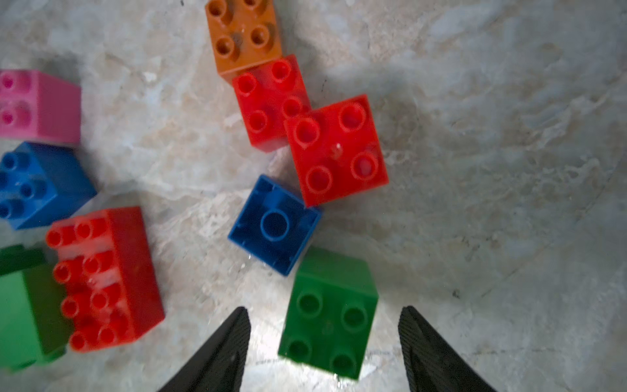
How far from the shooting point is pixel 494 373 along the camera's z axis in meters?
0.114

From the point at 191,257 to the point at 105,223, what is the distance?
43mm

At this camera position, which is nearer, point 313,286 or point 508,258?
point 313,286

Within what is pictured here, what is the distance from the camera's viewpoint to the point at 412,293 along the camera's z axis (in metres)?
0.116

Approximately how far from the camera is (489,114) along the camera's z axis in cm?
11.2

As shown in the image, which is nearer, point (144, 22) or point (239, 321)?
point (239, 321)

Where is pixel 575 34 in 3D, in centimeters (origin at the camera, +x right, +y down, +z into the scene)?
(12.8, -7.4, 10.9)

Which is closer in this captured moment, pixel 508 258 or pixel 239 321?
pixel 239 321

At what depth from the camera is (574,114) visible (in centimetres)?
11.0

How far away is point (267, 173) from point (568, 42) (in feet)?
0.538

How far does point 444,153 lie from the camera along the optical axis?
0.374ft

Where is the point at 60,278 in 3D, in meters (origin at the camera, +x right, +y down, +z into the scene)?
(-0.127, 0.039, 0.108)

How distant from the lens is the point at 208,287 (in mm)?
123

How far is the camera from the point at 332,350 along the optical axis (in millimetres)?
79

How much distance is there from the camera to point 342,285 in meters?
0.080

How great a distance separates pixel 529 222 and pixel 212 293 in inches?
6.74

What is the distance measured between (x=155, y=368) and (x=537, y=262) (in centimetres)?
21.4

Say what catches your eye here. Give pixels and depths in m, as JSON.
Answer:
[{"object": "dark green brick", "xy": [330, 336], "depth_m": 0.079}, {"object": "upturned blue brick", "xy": [274, 224], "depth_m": 0.103}]
